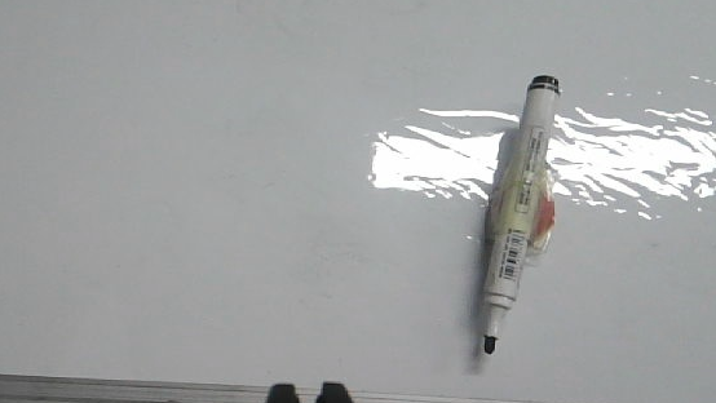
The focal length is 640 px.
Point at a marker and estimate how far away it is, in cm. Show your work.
Position in the image: (520, 203)
Edge pixels: (489, 212), (553, 217)
Size in the image = √((553 - 489)² + (217 - 212)²) = 64 px
Actual size ≈ 3.0 cm
Distance = focal length × actual size / size in the image = 640 × 3.0 / 64 = 30.0 cm
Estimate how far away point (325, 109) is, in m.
0.34
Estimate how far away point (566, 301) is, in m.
0.31
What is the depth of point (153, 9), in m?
0.36
